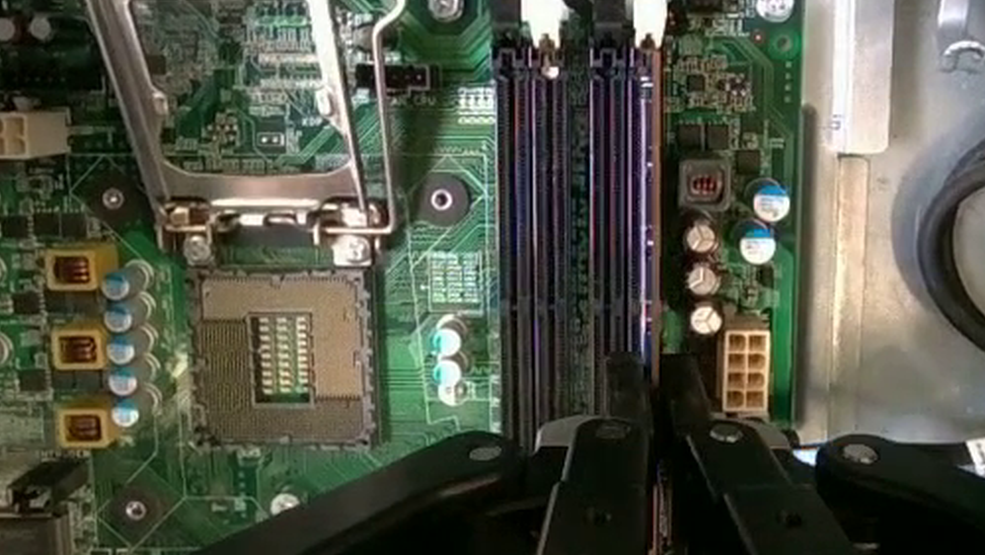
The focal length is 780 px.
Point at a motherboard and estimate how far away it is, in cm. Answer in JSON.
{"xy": [589, 180], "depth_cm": 16.4}
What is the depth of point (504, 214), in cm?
17.0
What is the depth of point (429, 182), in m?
0.174
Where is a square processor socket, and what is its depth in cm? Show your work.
Pixel: (283, 348)
Edges: (194, 358), (372, 358)
Size in the image = 372 - 194 = 178 px
Real size ≈ 4.1 cm
Depth = focal length · real size / size in the image = 780 · 4.1 / 178 = 18.0 cm
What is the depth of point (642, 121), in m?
0.162
